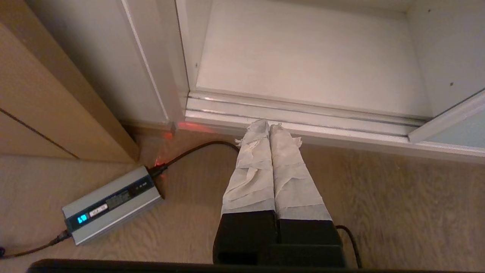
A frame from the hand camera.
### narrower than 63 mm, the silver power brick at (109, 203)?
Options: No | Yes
No

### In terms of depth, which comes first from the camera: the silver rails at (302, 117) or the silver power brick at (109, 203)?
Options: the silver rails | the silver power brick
the silver power brick

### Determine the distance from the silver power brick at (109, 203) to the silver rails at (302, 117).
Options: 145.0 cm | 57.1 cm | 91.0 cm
57.1 cm

